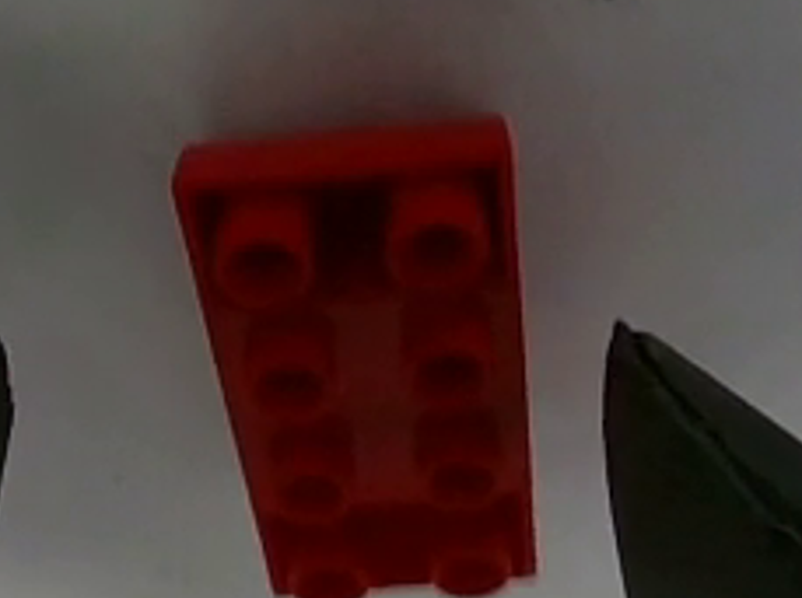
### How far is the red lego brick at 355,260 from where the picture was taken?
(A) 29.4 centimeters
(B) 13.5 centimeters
(B) 13.5 centimeters

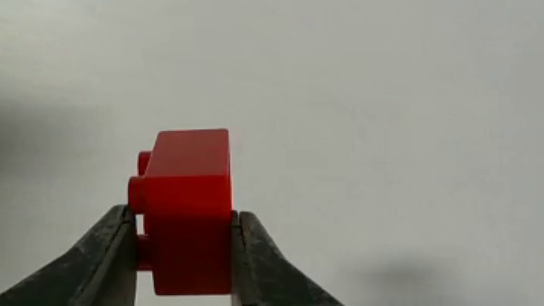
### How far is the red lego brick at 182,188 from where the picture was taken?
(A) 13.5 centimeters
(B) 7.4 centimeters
(A) 13.5 centimeters

